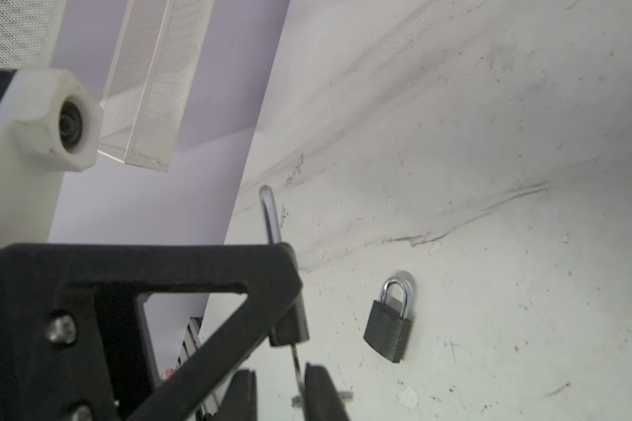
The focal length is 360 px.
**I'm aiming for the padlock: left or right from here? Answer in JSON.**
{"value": "right"}

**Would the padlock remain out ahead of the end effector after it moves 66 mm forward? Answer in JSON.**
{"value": true}

